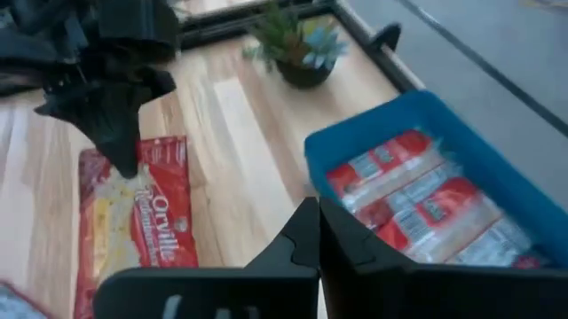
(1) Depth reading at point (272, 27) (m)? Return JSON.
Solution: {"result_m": 0.389}
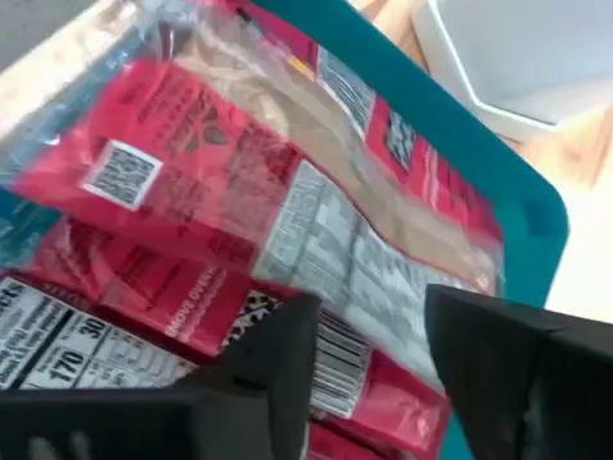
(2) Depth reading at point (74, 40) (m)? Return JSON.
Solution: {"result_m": 0.180}
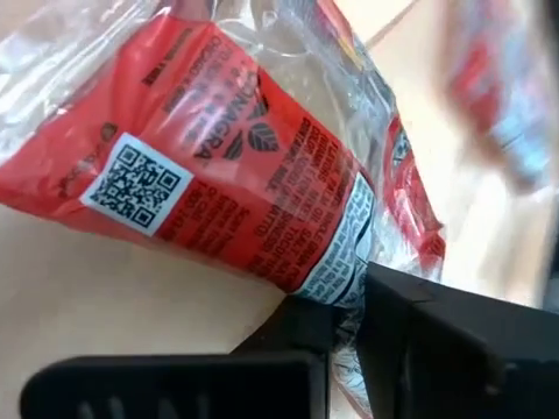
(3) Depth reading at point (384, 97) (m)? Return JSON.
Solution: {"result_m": 0.123}
